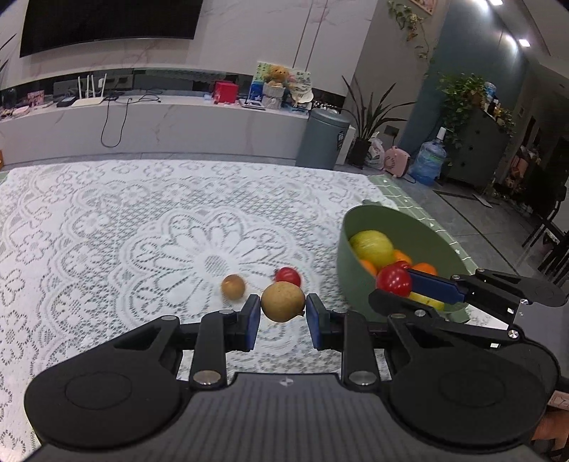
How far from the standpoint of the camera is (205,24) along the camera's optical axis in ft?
3.845

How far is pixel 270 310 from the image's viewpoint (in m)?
0.146

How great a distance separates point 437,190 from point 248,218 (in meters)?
2.413

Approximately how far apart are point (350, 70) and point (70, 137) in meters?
1.966

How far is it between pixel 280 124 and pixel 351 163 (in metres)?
0.712

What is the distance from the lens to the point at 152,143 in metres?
1.343

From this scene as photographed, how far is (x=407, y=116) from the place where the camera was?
210.7 cm

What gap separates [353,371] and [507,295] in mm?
151

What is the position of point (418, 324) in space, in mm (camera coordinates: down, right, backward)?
(33, 50, -87)

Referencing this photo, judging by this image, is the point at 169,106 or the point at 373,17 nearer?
the point at 169,106

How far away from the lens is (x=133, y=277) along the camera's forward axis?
10.43 inches

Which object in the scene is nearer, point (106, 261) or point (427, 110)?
point (106, 261)

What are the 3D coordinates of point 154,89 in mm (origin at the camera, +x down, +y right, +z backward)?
(-969, -855, -1379)

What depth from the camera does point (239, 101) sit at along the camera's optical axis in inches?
60.25

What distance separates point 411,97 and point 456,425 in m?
2.585

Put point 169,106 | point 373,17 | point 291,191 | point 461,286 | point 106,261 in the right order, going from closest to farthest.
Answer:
1. point 461,286
2. point 106,261
3. point 291,191
4. point 169,106
5. point 373,17

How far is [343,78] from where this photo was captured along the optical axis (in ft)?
5.642

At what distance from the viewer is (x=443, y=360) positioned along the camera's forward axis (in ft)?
0.197

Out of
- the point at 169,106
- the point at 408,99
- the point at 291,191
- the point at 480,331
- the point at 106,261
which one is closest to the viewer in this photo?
the point at 480,331

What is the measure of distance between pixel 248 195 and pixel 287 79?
4.862 ft

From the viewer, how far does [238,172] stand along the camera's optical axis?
1.715 ft

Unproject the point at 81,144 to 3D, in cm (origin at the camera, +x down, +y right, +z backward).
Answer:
(-54.7, -119.4, -113.7)

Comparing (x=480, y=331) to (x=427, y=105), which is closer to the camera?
(x=480, y=331)
